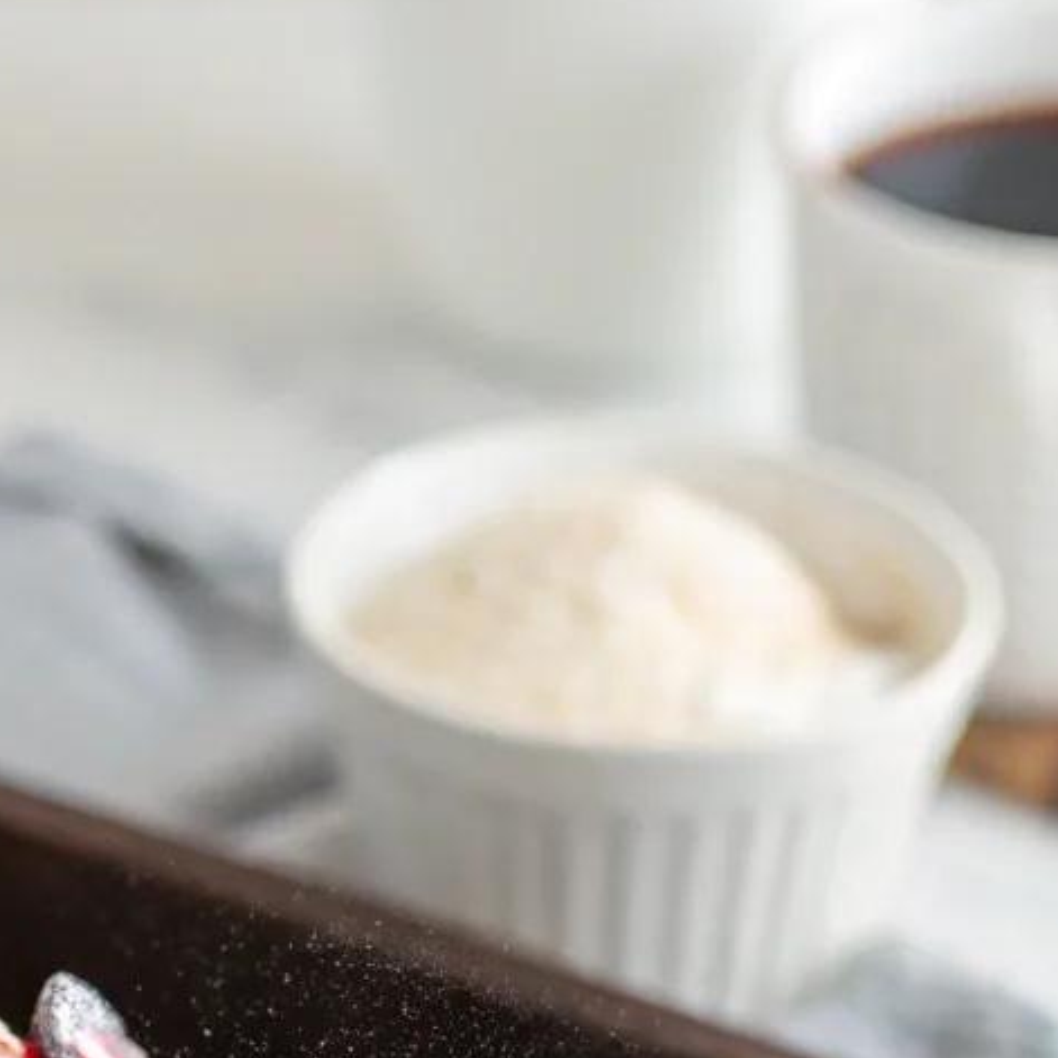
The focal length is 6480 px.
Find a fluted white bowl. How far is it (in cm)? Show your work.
Position in the image: (650, 812)
Opposite edges: (326, 686), (940, 755)
Apparent span = √((940 - 326)² + (755 - 686)²) = 618 px
Real span ≈ 8.4 cm
Depth = focal length × real span / apparent span = 6480 × 8.4 / 618 = 88.1 cm
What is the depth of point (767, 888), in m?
0.877
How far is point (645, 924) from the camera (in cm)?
87.9
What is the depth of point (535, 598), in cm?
89.1
